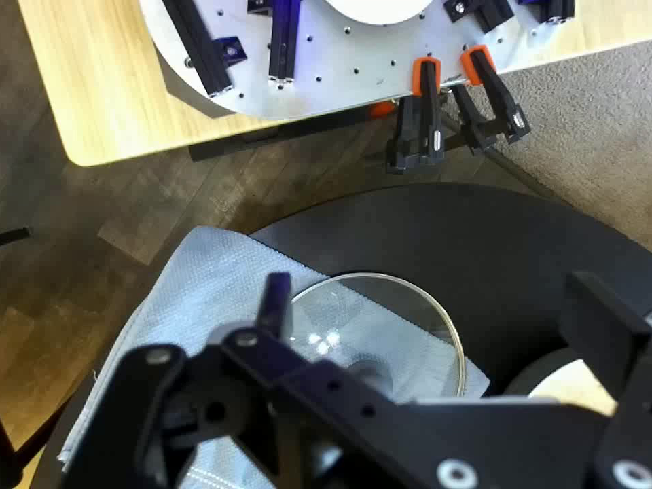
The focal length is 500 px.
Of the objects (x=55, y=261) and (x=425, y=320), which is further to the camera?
(x=55, y=261)

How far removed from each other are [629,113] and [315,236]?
4.184ft

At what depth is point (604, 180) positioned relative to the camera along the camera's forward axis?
4.743ft

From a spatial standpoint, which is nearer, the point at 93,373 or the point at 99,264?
the point at 93,373

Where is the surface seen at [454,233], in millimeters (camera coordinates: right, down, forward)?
(159, -13, 616)

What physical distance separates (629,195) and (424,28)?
1.226 m

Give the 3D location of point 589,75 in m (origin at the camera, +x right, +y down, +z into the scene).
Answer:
(0.747, -0.481, 1.403)

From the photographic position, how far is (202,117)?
0.524 metres

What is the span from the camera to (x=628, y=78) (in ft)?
4.650

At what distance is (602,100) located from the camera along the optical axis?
1416mm

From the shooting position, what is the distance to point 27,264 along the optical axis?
135.0 cm

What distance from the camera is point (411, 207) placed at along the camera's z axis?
607mm

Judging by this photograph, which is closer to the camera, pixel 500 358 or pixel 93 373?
pixel 93 373

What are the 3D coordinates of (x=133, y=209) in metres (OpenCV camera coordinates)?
(-0.522, -0.095, 1.363)

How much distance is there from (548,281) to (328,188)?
0.849 metres

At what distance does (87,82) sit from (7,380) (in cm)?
120.2

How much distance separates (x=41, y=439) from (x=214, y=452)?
65.0cm

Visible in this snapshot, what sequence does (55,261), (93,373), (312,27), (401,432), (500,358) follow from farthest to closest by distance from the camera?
1. (55,261)
2. (500,358)
3. (93,373)
4. (312,27)
5. (401,432)

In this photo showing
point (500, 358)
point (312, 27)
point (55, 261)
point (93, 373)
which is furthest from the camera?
point (55, 261)

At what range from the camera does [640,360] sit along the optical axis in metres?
0.101

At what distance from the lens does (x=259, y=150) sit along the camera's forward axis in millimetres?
1376

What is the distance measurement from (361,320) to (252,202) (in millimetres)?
848

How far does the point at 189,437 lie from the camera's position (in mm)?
111
